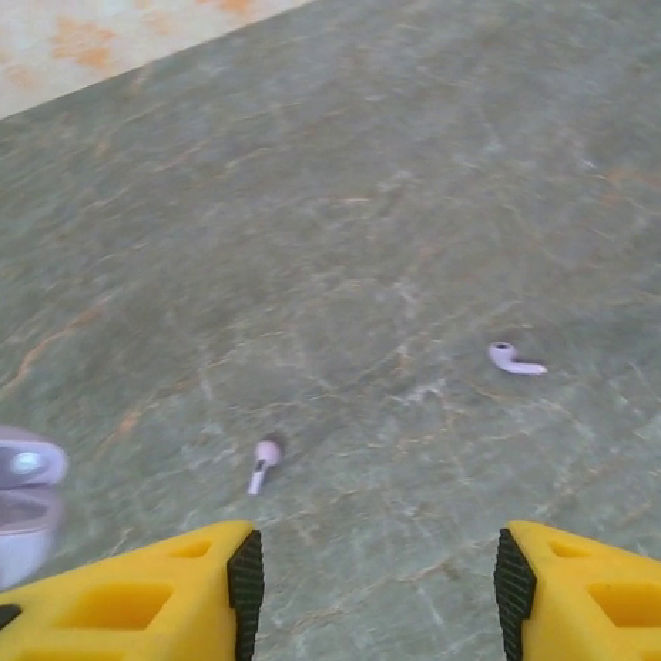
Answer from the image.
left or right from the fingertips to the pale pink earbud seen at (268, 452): Left
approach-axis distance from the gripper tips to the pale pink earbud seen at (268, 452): 20.2 cm
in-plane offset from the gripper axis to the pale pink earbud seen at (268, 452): 6.6 cm left, 13.6 cm down
